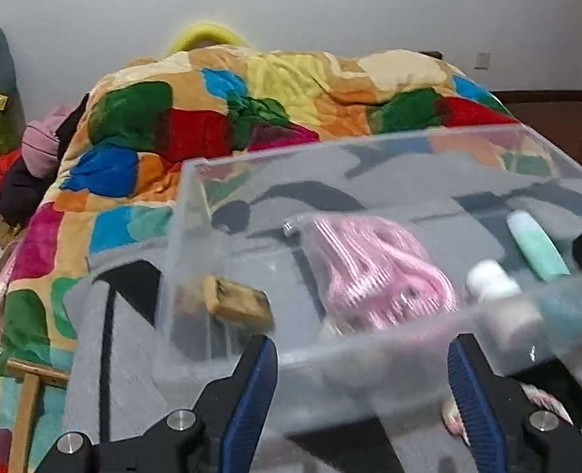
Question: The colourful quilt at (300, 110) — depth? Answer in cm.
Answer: 77.6cm.

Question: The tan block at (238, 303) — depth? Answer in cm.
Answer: 21.5cm.

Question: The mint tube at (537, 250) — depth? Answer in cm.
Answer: 23.5cm.

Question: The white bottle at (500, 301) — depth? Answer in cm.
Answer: 13.6cm.

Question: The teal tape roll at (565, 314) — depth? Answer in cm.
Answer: 15.3cm.

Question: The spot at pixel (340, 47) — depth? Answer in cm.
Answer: 159.8cm.

